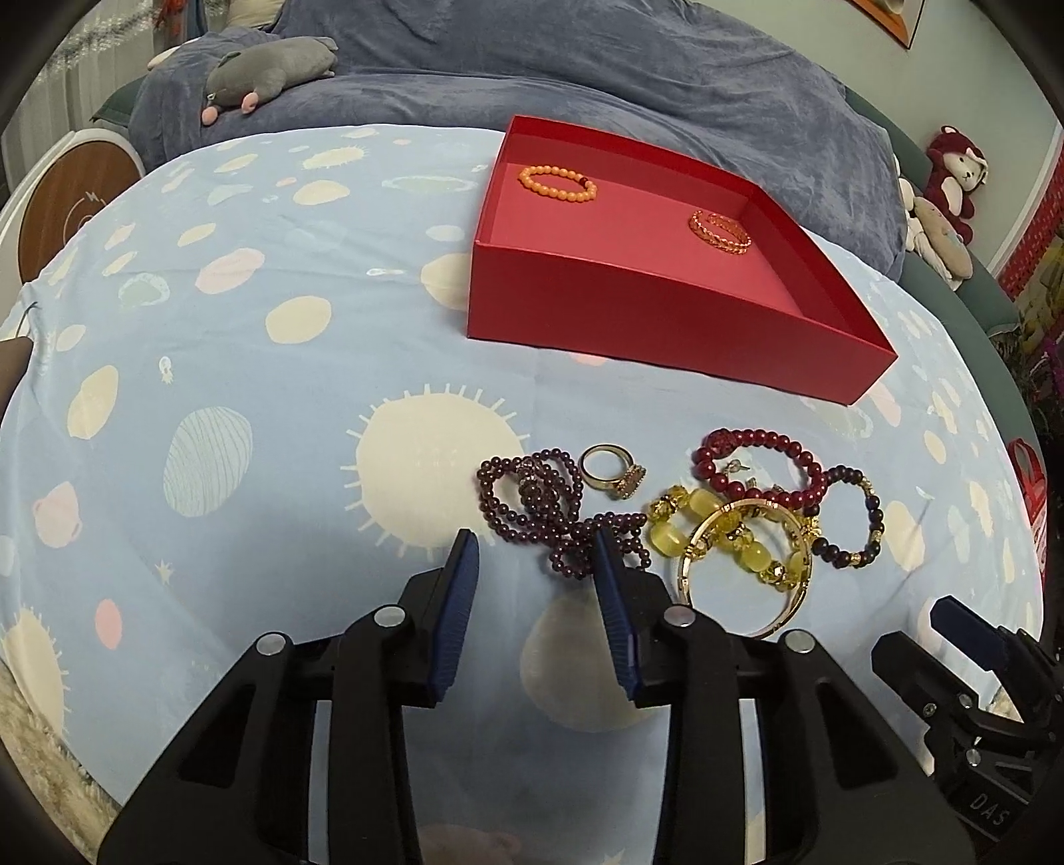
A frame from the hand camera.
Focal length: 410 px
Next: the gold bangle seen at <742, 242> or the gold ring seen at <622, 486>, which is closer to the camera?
The gold ring
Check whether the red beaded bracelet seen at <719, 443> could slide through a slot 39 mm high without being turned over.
Yes
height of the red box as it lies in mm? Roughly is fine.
51 mm
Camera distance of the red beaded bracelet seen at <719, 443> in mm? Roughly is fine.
163 mm
